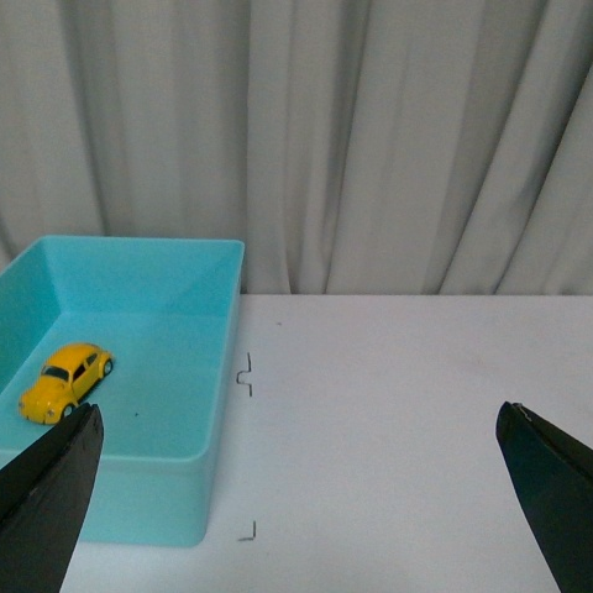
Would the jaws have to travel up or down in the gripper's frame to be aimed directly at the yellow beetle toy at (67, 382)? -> Down.
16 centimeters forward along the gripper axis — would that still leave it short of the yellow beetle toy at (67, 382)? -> Yes.
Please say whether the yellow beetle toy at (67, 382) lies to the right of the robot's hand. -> No.
